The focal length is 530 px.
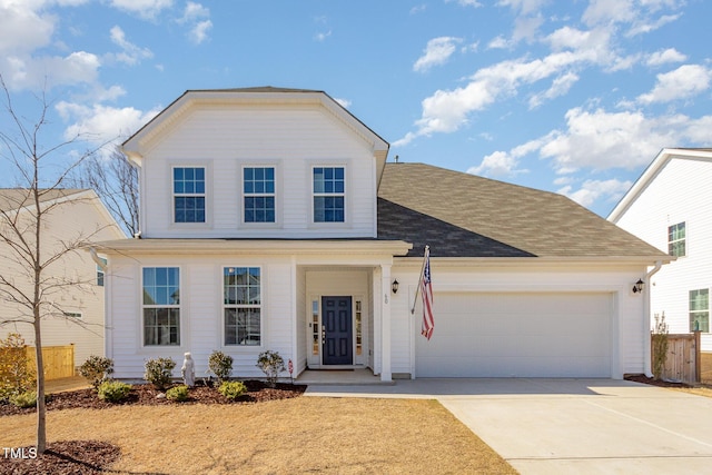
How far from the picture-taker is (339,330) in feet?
47.5

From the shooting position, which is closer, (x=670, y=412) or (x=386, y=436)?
(x=386, y=436)

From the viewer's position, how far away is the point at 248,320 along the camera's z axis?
38.7ft

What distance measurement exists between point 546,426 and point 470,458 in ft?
7.33

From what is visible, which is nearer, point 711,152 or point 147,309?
point 147,309

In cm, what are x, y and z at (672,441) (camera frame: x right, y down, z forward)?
(430, 276, 717)

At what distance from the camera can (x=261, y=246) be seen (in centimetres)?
1154

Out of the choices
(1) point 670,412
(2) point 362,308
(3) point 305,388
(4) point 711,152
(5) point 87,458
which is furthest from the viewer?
(4) point 711,152

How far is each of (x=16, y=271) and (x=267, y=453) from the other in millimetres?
13141

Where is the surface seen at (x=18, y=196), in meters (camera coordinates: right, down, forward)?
(-11.11, -1.35, 17.39)

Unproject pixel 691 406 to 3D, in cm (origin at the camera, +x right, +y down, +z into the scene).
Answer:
(606, 306, 955)

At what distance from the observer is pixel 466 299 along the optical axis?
13.0 m

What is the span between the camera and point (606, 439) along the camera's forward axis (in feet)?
23.6

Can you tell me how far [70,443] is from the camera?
22.6 feet

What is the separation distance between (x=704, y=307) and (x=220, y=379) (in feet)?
52.6

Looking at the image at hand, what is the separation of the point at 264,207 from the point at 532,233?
703 cm

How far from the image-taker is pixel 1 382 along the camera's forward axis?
10828mm

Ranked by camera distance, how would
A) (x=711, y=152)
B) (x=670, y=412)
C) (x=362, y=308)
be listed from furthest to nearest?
(x=711, y=152)
(x=362, y=308)
(x=670, y=412)

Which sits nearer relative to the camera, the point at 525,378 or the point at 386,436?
the point at 386,436

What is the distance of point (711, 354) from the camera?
1717 centimetres

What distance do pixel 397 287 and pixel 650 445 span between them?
6567mm

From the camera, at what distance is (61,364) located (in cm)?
1586

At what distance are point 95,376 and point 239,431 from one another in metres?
5.09
